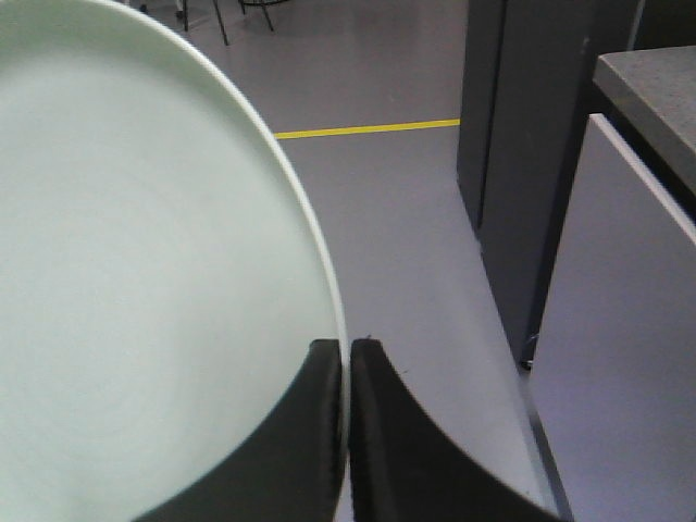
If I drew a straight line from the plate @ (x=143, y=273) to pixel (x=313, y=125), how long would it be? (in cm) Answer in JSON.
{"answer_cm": 240.1}
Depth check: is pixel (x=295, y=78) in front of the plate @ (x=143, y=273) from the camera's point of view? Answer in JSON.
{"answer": false}
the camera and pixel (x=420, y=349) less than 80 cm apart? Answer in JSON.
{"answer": false}
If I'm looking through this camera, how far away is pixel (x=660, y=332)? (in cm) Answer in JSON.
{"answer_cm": 62.6}
